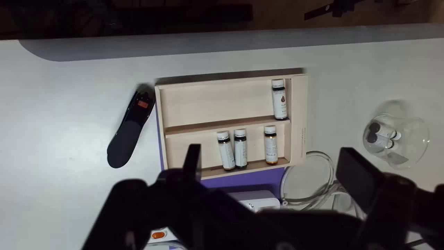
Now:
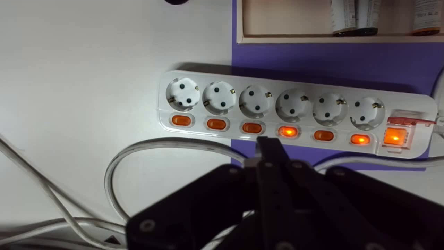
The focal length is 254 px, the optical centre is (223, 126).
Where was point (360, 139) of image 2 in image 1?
hidden
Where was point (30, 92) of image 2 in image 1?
[4, 237]
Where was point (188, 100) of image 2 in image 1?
hidden
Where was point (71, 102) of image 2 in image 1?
[42, 236]
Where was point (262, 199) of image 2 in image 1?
on the gripper
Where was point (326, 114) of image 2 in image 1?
hidden
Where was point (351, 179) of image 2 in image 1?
on the gripper
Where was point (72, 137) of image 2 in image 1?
out of view
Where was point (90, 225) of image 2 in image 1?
out of view
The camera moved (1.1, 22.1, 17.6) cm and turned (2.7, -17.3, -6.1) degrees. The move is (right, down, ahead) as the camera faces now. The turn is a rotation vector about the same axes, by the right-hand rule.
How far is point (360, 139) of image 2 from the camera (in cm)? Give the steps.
Match in image 1: hidden, so can't triangulate
Depth ≈ 29.4 cm
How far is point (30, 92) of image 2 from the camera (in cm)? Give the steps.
Match in image 1: (4, 237)
Lens distortion: small
Corrected for the turn = (4, 237) rotated by (-2.7, 17.3, 6.1) degrees = (102, 213)
Disparity in y = 213 - 92 = 121 px
Pixels from centre = 213 - 126 = 87 px
Depth = (focal length × move down - pixels from centre × move ahead) / disparity = (254 × 22.1 - 87 × 17.6) / 121 = (5613.4 - 1531.2) / 121 = 4082.2 / 121 = 33.7 cm
